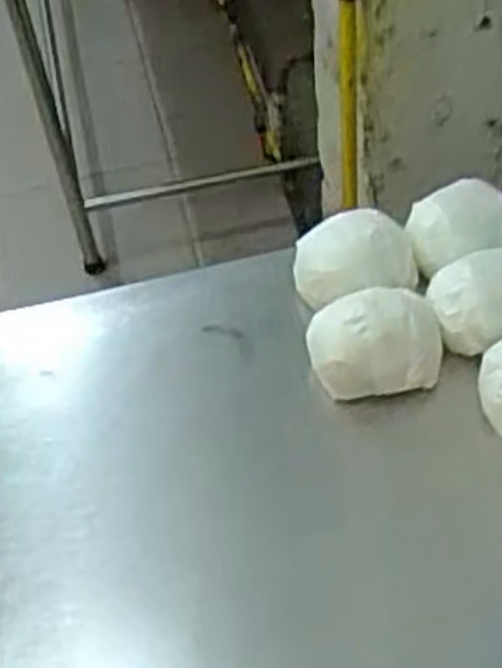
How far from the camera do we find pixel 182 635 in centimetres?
66.2

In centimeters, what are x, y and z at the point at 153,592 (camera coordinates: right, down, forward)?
(-6.4, 17.1, 68.0)

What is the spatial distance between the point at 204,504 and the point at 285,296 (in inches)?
7.25

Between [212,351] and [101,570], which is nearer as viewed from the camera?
[101,570]

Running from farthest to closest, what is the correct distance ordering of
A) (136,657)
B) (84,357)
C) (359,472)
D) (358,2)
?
(358,2)
(84,357)
(359,472)
(136,657)

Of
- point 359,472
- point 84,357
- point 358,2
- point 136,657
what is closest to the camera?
point 136,657

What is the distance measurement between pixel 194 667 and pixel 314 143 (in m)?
1.28

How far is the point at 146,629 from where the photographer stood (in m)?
0.66

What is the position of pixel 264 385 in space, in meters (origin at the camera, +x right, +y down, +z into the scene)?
(0.010, 0.039, 0.766)

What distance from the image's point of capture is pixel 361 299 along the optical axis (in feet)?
2.40

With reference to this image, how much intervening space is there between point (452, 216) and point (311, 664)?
357mm

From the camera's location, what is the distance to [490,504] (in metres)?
0.69

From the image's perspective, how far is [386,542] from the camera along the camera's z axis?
692 mm

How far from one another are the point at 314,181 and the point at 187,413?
45.51 inches

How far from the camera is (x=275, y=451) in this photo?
738mm

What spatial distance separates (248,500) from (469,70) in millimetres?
793

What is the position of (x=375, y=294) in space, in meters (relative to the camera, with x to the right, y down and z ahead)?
(0.091, -0.029, 0.730)

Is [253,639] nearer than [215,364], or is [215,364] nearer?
[253,639]

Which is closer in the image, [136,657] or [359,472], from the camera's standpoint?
[136,657]

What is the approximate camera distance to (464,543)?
0.68m

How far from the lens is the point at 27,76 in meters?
2.30

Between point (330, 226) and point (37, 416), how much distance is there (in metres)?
0.27

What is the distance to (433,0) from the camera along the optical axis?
3.940 ft
